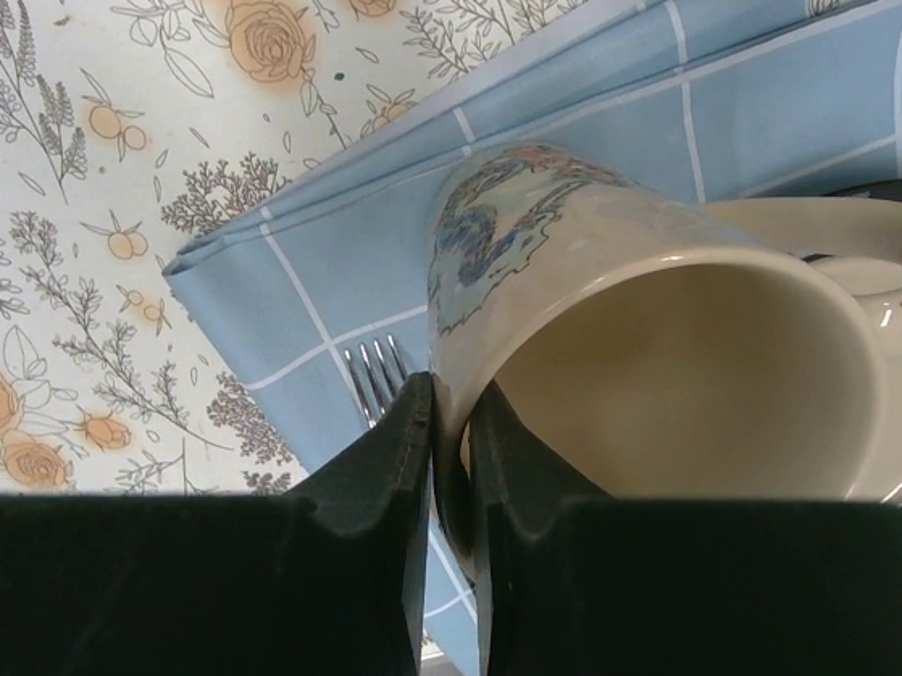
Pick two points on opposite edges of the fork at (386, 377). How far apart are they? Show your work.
True size: about 2.3 cm
Opposite edges: (356, 388), (406, 371)
Size in the image = sqrt((406 - 356)^2 + (388 - 371)^2) = 53 px
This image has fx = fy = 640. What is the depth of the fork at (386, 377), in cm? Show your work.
Distance = focal length * true size / size in the image = 640 * 2.3 / 53 = 27.8 cm
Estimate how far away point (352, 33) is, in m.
0.221
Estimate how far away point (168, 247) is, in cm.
25.0
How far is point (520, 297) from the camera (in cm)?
11.7
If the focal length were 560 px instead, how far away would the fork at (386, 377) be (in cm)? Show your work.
Distance = focal length * true size / size in the image = 560 * 2.3 / 53 = 24.3 cm
